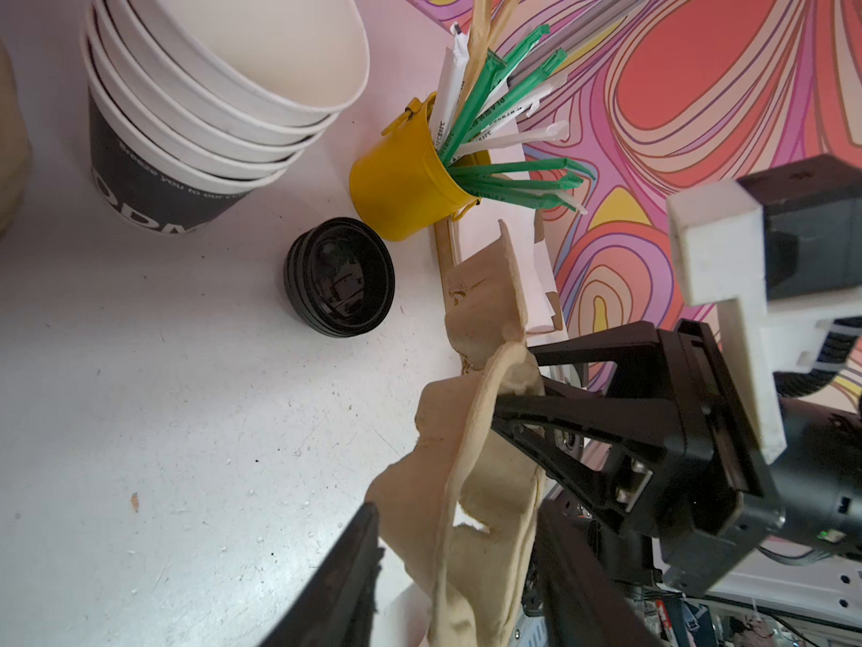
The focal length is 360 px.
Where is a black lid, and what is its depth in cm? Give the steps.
Location: (339, 273)
Endpoints: (292, 304), (389, 255)
Span in pixels = sqrt((389 - 292)^2 + (304 - 255)^2) = 109 px
Physical span ≈ 9.3 cm
Depth = focal length * physical span / span in pixels = 360 * 9.3 / 109 = 30.7 cm
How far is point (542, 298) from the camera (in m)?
0.566
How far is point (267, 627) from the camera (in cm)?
24.2
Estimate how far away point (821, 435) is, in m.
0.145
